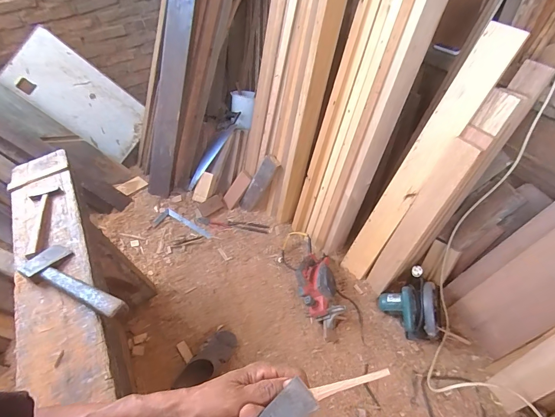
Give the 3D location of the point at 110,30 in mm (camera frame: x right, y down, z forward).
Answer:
(-774, -820, 1486)

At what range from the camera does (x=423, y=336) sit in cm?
119.2

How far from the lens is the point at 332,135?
1.306 m

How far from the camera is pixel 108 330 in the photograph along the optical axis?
2.378 ft

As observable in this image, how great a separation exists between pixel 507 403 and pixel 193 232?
1.376 m

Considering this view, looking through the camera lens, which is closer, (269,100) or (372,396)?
(372,396)

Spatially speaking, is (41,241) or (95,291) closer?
(95,291)

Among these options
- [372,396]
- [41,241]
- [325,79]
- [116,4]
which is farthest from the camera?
[116,4]

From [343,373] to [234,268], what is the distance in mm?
628

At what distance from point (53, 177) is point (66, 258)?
350 mm

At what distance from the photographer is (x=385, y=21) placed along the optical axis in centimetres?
101.6

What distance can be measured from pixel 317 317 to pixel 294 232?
1.332ft

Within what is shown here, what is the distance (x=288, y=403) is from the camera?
0.296 metres

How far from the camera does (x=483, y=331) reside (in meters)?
1.182

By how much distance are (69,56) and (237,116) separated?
763 millimetres

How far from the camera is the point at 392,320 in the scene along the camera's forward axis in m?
1.287

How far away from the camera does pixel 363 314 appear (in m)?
1.288

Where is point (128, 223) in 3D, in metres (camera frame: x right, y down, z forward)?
(-0.726, 0.075, 1.568)

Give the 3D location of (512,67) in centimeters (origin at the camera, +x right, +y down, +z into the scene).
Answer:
(78.7, -47.2, 107.7)

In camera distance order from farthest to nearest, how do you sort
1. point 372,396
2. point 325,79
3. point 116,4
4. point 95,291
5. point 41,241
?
point 116,4 > point 325,79 > point 372,396 > point 41,241 > point 95,291

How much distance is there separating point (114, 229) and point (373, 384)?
1302 mm

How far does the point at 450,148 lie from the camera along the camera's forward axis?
3.409 feet

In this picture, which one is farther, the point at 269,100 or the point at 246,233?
the point at 246,233
